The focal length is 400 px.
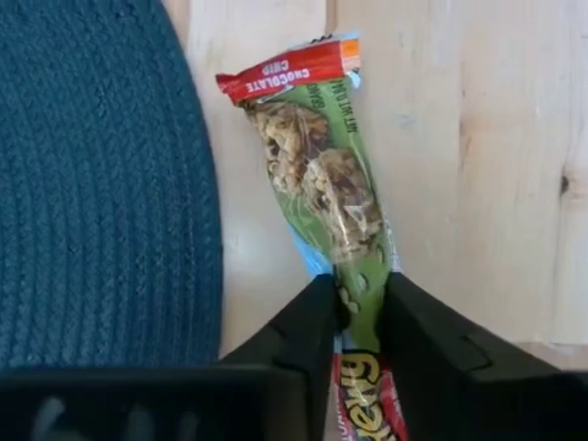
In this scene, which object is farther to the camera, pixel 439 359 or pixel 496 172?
pixel 496 172

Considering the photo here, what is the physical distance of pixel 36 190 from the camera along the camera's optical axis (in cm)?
12.7

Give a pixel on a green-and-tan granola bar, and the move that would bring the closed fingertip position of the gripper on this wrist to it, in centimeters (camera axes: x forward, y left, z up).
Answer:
(325,184), offset (-1.1, 1.1, 2.9)

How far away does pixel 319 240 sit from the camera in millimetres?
100

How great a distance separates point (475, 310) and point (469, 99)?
64 mm

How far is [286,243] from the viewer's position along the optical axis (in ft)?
0.39

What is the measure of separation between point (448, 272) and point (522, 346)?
0.03m

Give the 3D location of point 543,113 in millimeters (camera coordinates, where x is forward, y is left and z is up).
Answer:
(116, -77, 33)

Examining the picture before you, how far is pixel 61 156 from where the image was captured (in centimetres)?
12.7

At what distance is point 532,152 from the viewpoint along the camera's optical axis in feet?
0.38

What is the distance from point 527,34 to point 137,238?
0.444 feet

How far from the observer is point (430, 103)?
11.9cm

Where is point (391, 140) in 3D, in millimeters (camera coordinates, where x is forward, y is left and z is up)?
(119, -30, 24)

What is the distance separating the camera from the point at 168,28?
12.7cm

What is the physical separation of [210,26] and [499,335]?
0.424 ft

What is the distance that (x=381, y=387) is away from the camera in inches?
3.76
